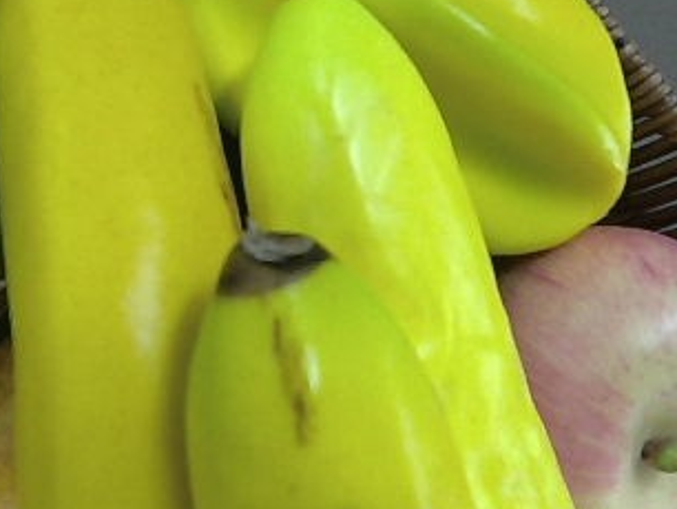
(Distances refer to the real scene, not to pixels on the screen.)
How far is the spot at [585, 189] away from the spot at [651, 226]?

2.0 inches

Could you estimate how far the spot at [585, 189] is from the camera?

8.0 inches

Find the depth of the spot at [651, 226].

9.7 inches

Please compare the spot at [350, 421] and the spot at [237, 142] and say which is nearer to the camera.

the spot at [350, 421]

